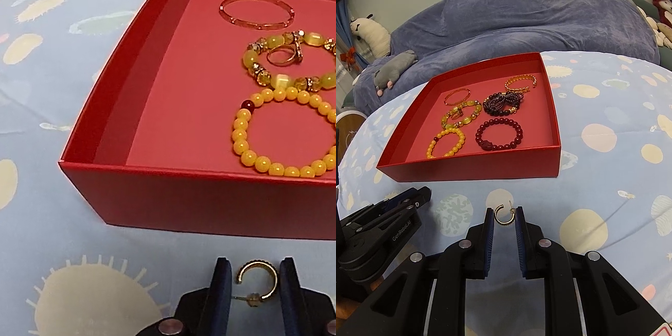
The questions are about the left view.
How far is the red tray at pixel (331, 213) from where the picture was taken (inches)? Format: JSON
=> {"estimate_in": 3.9}
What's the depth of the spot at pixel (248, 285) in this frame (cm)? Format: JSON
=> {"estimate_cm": 11.8}
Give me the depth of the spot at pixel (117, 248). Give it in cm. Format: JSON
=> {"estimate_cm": 13.7}
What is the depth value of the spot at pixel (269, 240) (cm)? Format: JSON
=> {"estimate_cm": 12.7}
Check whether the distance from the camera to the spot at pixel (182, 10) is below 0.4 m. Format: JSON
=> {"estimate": true}
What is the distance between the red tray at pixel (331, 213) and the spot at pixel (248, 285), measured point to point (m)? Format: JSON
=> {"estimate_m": 0.045}
